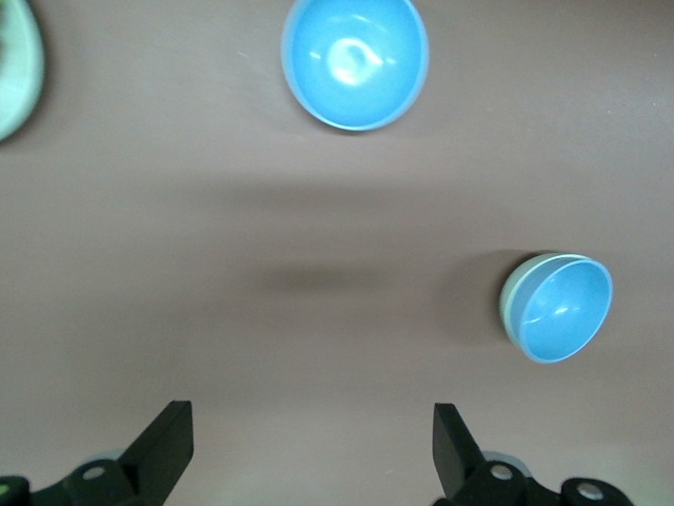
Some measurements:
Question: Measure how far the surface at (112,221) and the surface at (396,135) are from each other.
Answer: Approximately 0.33 metres.

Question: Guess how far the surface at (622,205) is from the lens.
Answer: Approximately 0.52 metres.

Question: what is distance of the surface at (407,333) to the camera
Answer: Approximately 0.54 metres.

